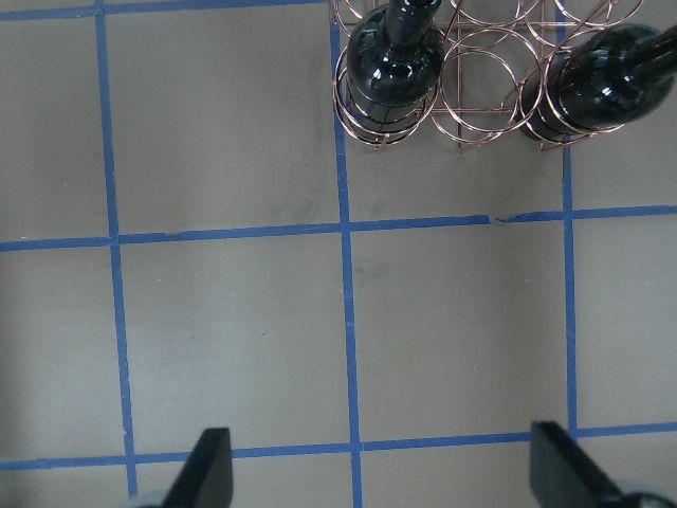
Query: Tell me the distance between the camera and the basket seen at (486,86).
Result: About 513 mm
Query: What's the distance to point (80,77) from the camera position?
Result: About 507 mm
